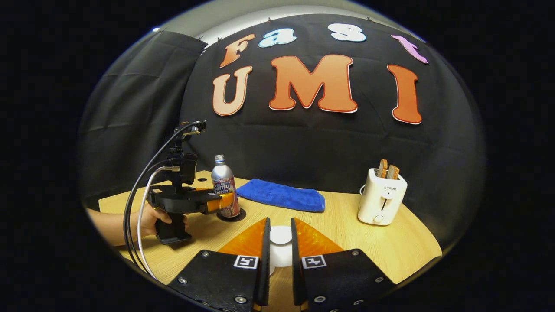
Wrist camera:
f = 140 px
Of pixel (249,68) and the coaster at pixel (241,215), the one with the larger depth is pixel (249,68).
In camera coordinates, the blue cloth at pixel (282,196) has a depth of 52 centimeters.
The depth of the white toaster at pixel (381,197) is 28 centimeters.
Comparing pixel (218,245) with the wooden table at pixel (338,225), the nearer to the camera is pixel (218,245).
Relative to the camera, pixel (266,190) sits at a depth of 57 centimeters.
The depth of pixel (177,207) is 17 centimeters.
